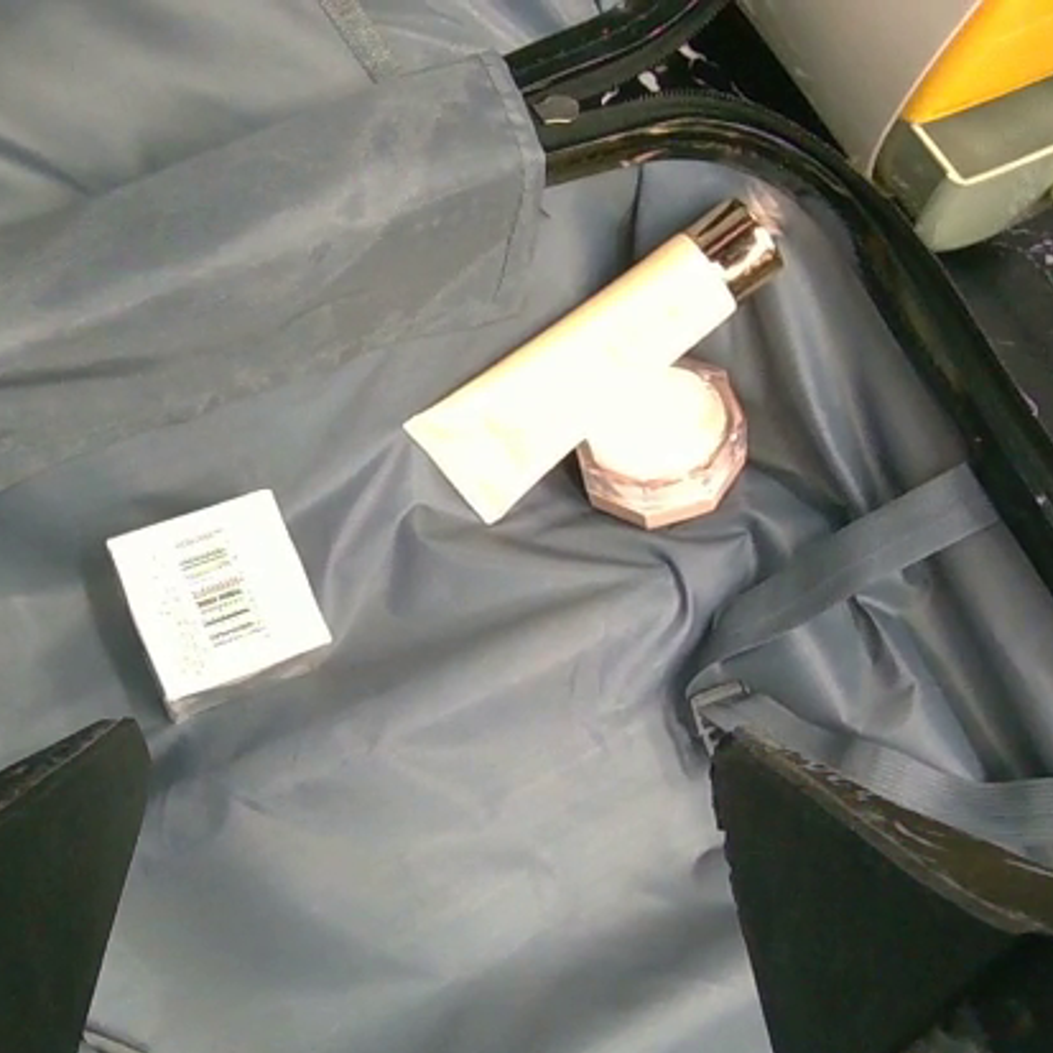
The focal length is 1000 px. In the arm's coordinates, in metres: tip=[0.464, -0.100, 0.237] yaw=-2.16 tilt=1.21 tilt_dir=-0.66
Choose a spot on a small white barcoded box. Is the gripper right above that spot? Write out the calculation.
Small white barcoded box: pixel (217, 600)
Spot straight below the gripper: (321, 871)
Offset right in the image ~ -0.041 m
Offset up in the image ~ 0.081 m
Image right, in the arm's axes = (cos(yaw), sin(yaw)) = (cos(-2.16), sin(-2.16)) = (-0.556, -0.831)
Image up, in the arm's axes = (-sin(yaw), cos(yaw)) = (0.831, -0.556)
Move = offset right * image right + offset up * image up = -0.041 * (-0.556, -0.831) + 0.081 * (0.831, -0.556) = (0.090, -0.011) m
New position = tip + move = (0.464, -0.100) + (0.090, -0.011) = (0.554, -0.111) m
Length of the move = sqrt(0.090**2 + (-0.011)**2) = 0.091 m
Lined up (within 0.02 m)? 0.091 >= 0.02, so no
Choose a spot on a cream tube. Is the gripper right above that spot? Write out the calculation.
Cream tube: pixel (600, 358)
Spot straight below the gripper: (321, 871)
Offset right in the image ~ 0.088 m
Offset up in the image ~ 0.179 m
Image right, in the arm's axes = (cos(yaw), sin(yaw)) = (cos(-2.16), sin(-2.16)) = (-0.556, -0.831)
Image up, in the arm's axes = (-sin(yaw), cos(yaw)) = (0.831, -0.556)
Move = offset right * image right + offset up * image up = 0.088 * (-0.556, -0.831) + 0.179 * (0.831, -0.556) = (0.100, -0.173) m
New position = tip + move = (0.464, -0.100) + (0.100, -0.173) = (0.564, -0.273) m
Length of the move = sqrt(0.100**2 + (-0.173)**2) = 0.200 m
Lined up (within 0.02 m)? 0.200 >= 0.02, so no
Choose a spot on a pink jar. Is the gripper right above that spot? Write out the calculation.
Pink jar: pixel (664, 447)
Spot straight below the gripper: (321, 871)
Offset right in the image ~ 0.120 m
Offset up in the image ~ 0.157 m
Image right, in the arm's axes = (cos(yaw), sin(yaw)) = (cos(-2.16), sin(-2.16)) = (-0.556, -0.831)
Image up, in the arm's axes = (-sin(yaw), cos(yaw)) = (0.831, -0.556)
Move = offset right * image right + offset up * image up = 0.120 * (-0.556, -0.831) + 0.157 * (0.831, -0.556) = (0.064, -0.187) m
New position = tip + move = (0.464, -0.100) + (0.064, -0.187) = (0.528, -0.287) m
Length of the move = sqrt(0.064**2 + (-0.187)**2) = 0.198 m
Lined up (within 0.02 m)? 0.198 >= 0.02, so no
